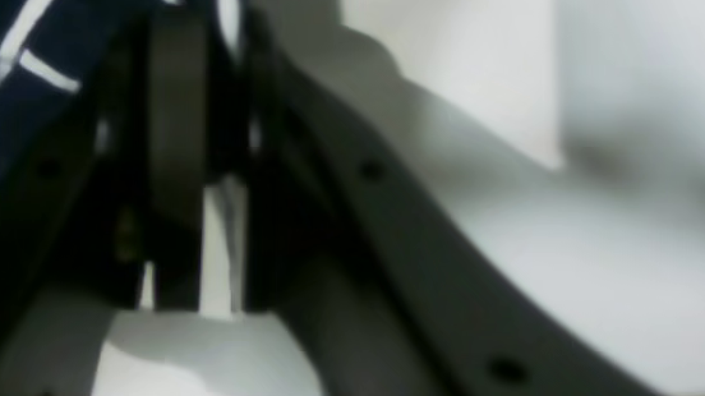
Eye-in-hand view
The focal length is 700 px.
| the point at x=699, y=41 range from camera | 10.5 cm. |
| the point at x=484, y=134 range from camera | 11.6 cm. |
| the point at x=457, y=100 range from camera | 11.4 cm. |
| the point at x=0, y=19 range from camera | 12.0 cm. |
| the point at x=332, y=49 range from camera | 11.4 cm. |
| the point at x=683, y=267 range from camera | 12.0 cm. |
